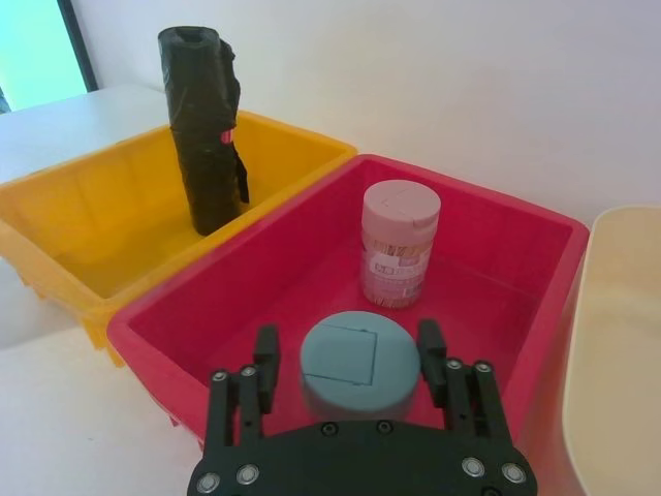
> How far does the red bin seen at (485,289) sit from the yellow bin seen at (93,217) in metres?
~0.33 m
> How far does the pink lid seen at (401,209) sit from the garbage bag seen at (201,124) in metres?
~0.16 m
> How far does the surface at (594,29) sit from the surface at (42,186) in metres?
~0.41 m
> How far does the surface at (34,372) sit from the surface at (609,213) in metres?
~0.38 m
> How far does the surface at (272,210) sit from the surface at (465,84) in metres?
~0.21 m
